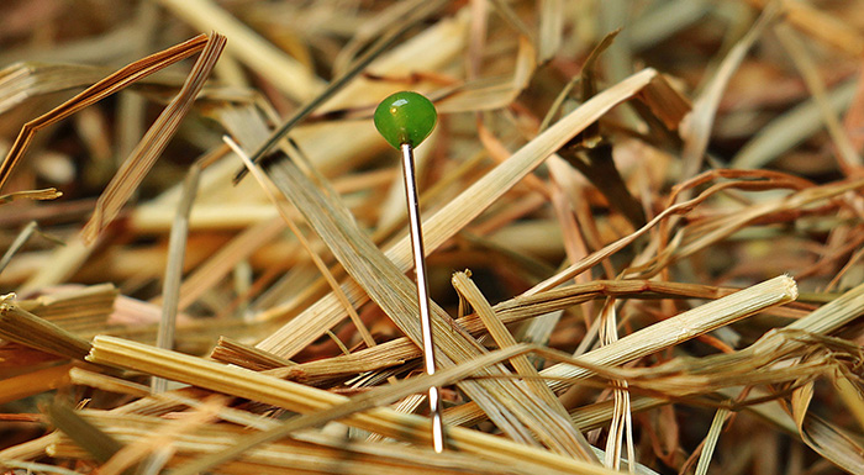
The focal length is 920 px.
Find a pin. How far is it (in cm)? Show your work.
Position in the image: (406, 136)
Edge pixels: (404, 91), (438, 452)
Size in pixels = sqrt((438 - 404)^2 + (452 - 91)^2) = 363 px
Actual size ≈ 2.7 cm
Distance = focal length * actual size / size in pixels = 920 * 2.7 / 363 = 6.8 cm
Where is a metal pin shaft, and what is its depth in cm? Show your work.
Position in the image: (421, 291)
Edge pixels: (406, 143), (441, 452)
Size in pixels = sqrt((441 - 406)^2 + (452 - 143)^2) = 311 px
Actual size ≈ 2.3 cm
Distance = focal length * actual size / size in pixels = 920 * 2.3 / 311 = 6.8 cm
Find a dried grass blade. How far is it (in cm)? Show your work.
Position in the image: (504, 313)
Edge pixels: (274, 373), (733, 291)
Size in pixels = sqrt((733 - 274)^2 + (373 - 291)^2) = 466 px
Actual size ≈ 3.5 cm
Distance = focal length * actual size / size in pixels = 920 * 3.5 / 466 = 6.9 cm
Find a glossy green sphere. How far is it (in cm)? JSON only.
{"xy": [405, 119], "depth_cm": 6.9}
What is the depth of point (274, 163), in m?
0.079
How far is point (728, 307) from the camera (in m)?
0.066
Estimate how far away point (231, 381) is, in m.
0.062
